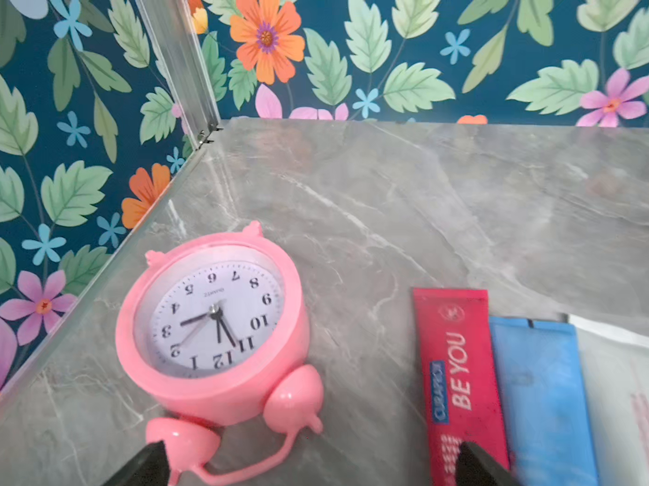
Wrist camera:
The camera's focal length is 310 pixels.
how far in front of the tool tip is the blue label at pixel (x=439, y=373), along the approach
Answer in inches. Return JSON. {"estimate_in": 2.5}
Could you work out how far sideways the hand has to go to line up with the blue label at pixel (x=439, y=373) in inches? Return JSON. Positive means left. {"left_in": -2.5}
